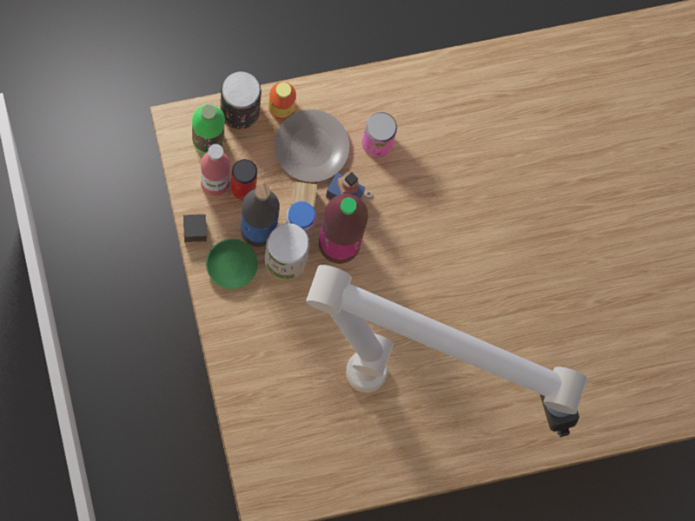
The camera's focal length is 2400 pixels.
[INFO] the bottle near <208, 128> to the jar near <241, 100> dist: 0.3ft
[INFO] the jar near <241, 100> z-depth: 16.2ft
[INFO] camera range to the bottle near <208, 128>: 16.1ft
